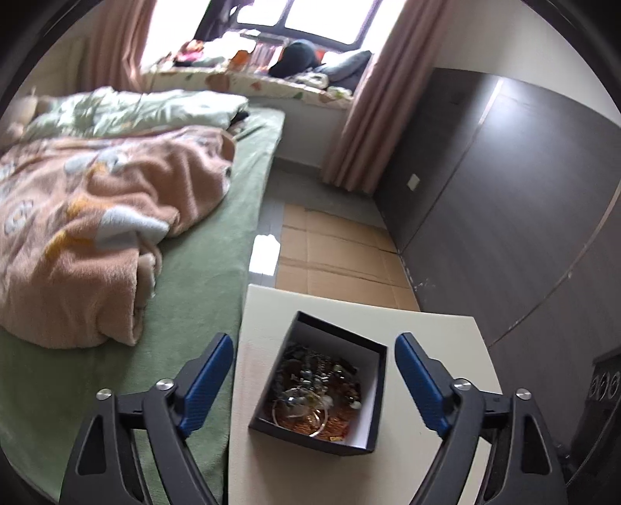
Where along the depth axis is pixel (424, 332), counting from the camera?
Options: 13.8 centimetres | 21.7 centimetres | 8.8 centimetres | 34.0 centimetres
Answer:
34.0 centimetres
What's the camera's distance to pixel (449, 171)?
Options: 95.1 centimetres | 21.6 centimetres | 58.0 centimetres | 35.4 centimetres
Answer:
95.1 centimetres
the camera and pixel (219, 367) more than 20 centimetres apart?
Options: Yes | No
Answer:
No
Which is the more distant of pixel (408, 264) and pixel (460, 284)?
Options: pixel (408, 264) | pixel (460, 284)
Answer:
pixel (408, 264)
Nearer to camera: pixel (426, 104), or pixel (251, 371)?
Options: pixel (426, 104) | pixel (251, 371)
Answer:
pixel (251, 371)
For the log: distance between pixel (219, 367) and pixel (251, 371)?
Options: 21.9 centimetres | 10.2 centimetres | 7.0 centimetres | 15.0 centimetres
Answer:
15.0 centimetres
